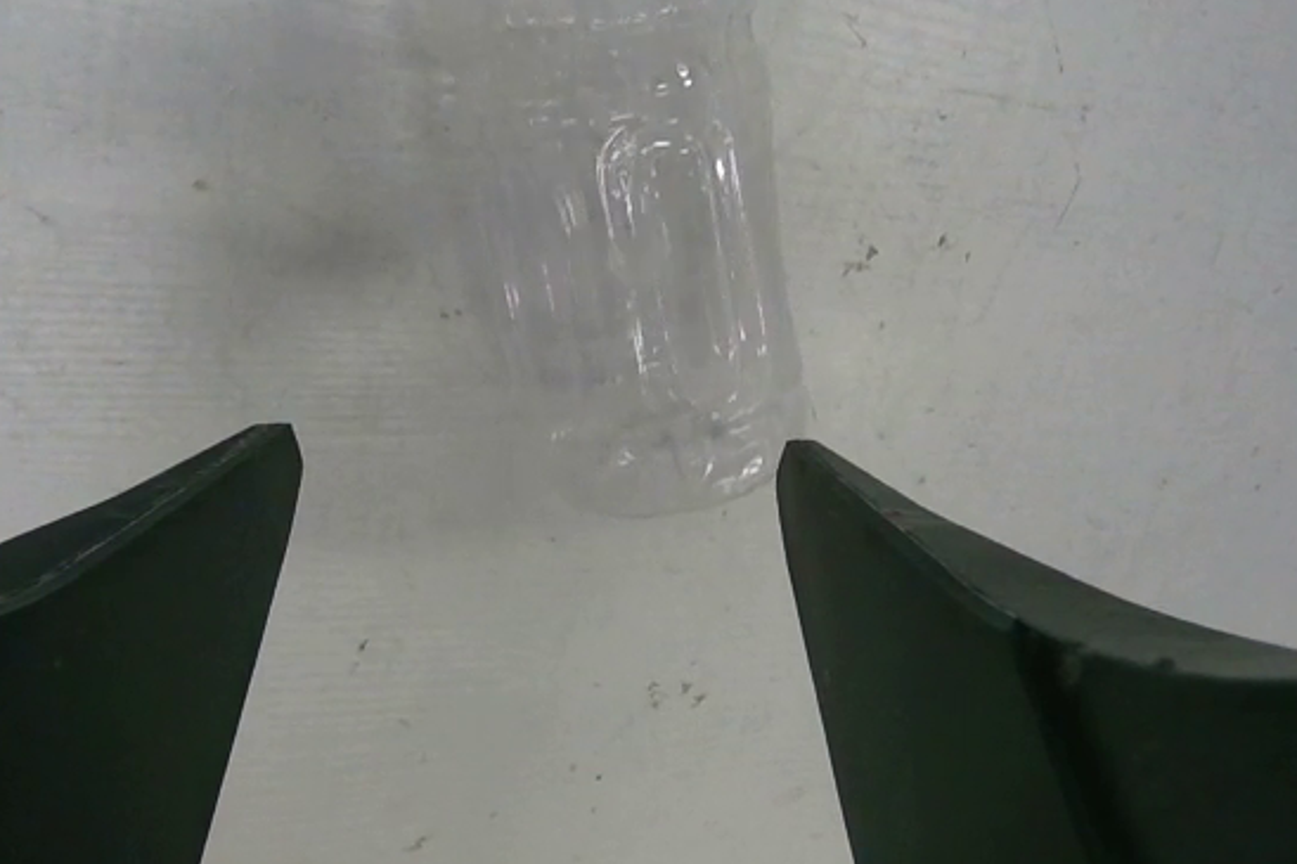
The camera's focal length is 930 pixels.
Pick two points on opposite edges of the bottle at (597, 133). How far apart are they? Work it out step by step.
Actual size ~ 8.3 cm
Edge pixels: (453, 151), (768, 113)
Size in the image = sqrt((768 - 453)**2 + (151 - 113)**2) = 317 px
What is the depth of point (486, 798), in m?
0.294
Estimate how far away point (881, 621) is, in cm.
10.2
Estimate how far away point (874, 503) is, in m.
0.113
